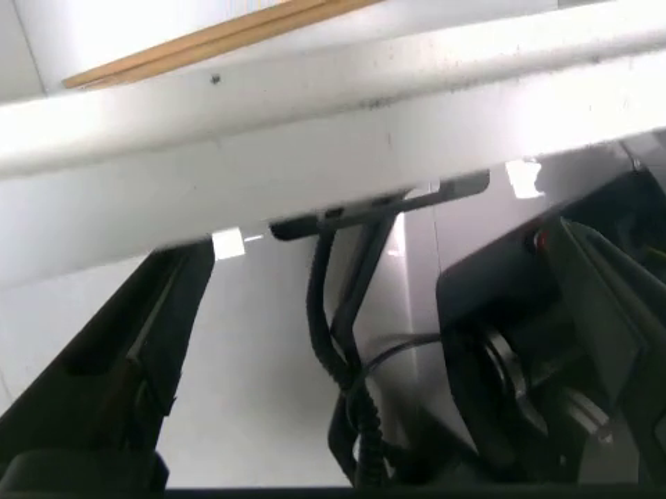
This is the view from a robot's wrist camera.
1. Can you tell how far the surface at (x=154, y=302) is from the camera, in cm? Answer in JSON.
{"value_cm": 9.5}
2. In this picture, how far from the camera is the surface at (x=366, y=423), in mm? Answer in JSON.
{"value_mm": 429}
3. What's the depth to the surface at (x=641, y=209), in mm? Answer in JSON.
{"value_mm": 459}
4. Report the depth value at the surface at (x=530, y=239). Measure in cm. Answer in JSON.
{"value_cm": 43.0}
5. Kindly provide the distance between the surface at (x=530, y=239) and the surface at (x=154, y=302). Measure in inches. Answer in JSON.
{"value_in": 16.0}
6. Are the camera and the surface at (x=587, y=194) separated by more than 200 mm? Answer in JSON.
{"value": true}
